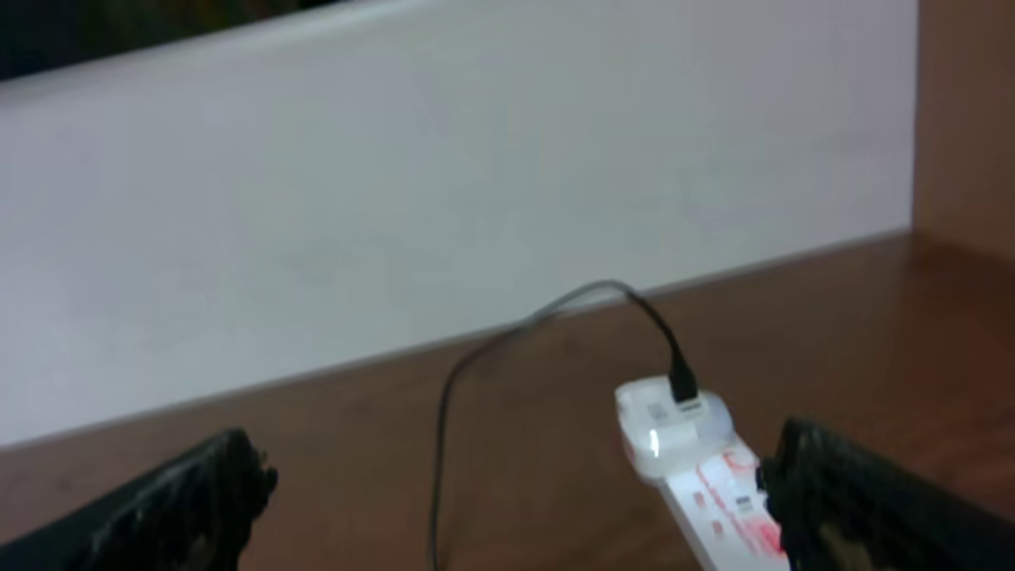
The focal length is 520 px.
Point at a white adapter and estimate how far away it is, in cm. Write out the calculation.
Location: (674, 433)
Edge pixels: (624, 436), (727, 410)
Span in pixels = sqrt((727 - 624)**2 + (436 - 410)**2) = 106 px
Real span ~ 6.9 cm
Depth = focal length * real span / span in pixels = 520 * 6.9 / 106 = 33.8 cm
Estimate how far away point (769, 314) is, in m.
0.527
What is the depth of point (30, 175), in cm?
51.5
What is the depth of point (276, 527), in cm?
40.8
